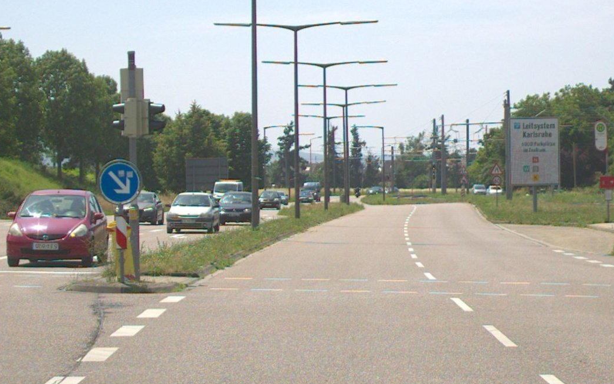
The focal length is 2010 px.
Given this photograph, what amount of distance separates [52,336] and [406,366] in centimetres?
473

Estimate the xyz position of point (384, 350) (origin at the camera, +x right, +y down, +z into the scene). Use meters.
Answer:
(0.75, 1.51, 19.18)

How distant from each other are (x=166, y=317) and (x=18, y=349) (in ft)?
15.0

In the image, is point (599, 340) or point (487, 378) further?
point (599, 340)

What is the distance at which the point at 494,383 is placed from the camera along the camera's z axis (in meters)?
16.0

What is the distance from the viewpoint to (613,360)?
18209 millimetres

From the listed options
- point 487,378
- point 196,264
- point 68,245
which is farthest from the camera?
point 68,245

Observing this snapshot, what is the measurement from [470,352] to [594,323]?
4.49 m

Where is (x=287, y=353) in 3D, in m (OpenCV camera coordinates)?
(-0.18, 1.49, 18.73)

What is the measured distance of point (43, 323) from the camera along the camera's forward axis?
22.6 meters

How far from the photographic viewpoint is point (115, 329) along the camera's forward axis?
21621 millimetres

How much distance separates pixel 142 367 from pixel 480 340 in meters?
4.22

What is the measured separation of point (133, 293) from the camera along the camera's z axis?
28691 millimetres

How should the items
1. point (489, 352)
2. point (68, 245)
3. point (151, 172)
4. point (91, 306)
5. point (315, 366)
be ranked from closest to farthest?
1. point (315, 366)
2. point (489, 352)
3. point (91, 306)
4. point (151, 172)
5. point (68, 245)

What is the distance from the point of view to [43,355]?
18589 millimetres

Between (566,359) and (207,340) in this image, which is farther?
(207,340)

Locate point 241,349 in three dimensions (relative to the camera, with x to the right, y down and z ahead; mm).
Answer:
(-621, 1498, 19237)

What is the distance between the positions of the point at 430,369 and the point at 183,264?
1862 centimetres

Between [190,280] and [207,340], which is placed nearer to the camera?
[207,340]

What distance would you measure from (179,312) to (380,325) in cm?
326

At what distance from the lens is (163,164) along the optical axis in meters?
30.5

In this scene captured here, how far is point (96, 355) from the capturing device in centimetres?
1868

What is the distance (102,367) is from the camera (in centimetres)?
1731
